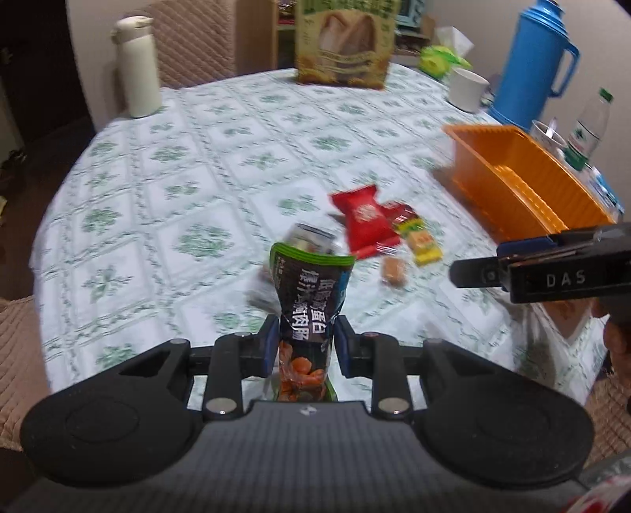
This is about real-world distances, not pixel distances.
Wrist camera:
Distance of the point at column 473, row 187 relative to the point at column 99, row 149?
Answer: 0.540 meters
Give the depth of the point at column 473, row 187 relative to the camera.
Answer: 0.318 meters
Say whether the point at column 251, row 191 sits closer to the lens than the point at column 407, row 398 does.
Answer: No
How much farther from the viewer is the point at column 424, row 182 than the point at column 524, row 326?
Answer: 0.118 meters
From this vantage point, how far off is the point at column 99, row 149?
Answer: 0.357 meters
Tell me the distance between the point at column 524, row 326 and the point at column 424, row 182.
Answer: 0.207 meters
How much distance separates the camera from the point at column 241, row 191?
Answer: 0.302 meters
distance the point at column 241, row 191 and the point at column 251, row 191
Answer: 0.011 meters
